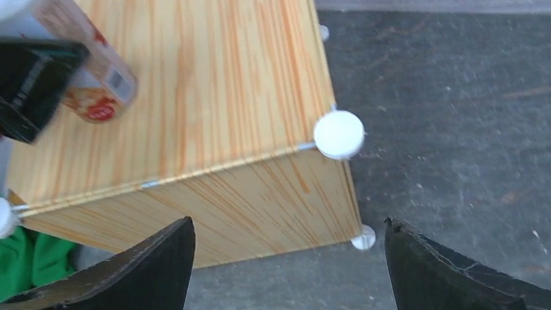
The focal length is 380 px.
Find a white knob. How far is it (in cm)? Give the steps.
Location: (338, 130)
Opposite edges: (314, 134), (364, 134)
Span in the image = 364 - 314 = 50 px
Actual span ≈ 3.5 cm
Distance from the camera = focal length * actual span / span in the image = 380 * 3.5 / 50 = 26.6 cm
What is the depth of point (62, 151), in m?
0.34
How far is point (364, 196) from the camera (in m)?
0.57
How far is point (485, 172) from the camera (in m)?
0.54
